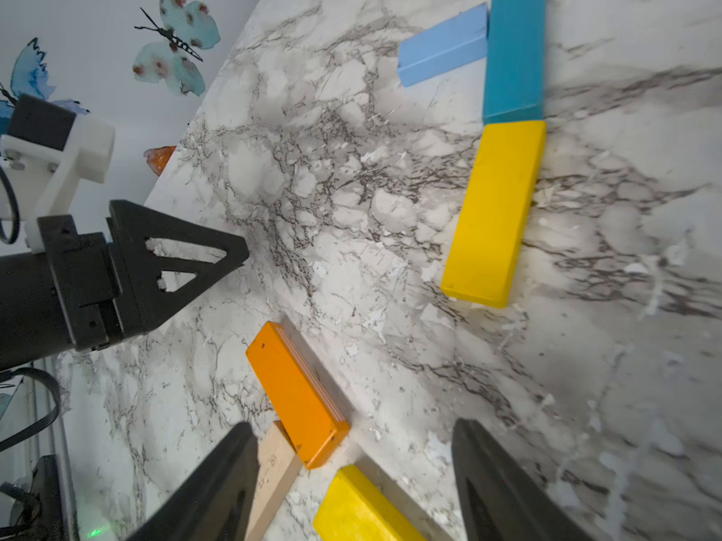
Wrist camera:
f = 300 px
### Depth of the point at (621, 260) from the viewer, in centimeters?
13.5 centimeters

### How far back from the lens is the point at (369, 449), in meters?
0.163 meters

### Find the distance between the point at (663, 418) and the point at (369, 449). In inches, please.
4.8 inches

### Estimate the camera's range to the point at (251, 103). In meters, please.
0.343 meters

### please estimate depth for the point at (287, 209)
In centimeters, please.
25.5 centimeters

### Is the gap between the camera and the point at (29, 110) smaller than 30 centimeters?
yep

